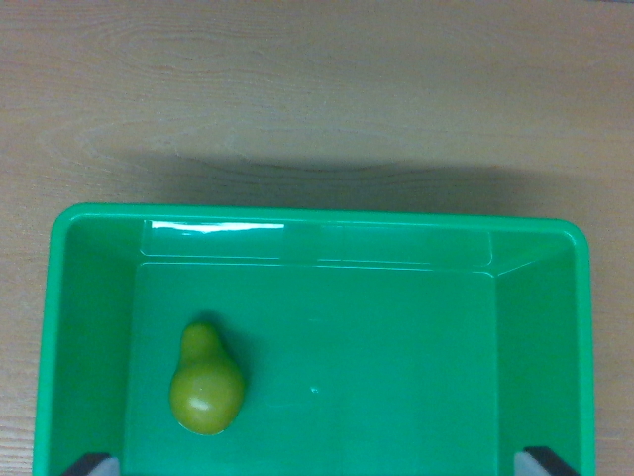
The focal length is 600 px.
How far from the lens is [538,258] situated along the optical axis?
507mm

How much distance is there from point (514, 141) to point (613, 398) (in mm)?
263

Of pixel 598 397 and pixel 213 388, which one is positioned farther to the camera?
pixel 598 397

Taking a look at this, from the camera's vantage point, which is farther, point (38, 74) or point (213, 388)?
point (38, 74)

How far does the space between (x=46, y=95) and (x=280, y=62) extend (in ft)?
0.74

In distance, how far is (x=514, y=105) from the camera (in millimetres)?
605

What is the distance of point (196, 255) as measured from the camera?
0.56 metres

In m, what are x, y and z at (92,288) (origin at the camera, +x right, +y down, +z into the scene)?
(-0.184, 0.035, 0.488)

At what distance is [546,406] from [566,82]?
32.1cm

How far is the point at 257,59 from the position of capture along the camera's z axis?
597 mm

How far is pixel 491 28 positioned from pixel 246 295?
1.183 ft

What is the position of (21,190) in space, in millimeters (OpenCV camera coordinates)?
(-283, -51, 575)

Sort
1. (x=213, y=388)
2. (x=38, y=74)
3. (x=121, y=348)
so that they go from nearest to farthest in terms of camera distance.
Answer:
1. (x=213, y=388)
2. (x=121, y=348)
3. (x=38, y=74)

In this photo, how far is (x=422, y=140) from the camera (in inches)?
23.52

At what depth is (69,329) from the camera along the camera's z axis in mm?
454

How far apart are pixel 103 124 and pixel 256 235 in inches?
8.33

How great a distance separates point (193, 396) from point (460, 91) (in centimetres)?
38.2

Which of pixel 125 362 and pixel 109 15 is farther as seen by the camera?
pixel 109 15

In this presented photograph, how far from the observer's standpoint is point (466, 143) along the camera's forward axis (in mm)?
599

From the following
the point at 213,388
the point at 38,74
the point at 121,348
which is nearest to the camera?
the point at 213,388

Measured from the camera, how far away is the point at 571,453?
1.493ft

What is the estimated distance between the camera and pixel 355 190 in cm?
59.0

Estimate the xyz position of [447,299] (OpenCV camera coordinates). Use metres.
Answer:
(0.120, 0.053, 0.579)
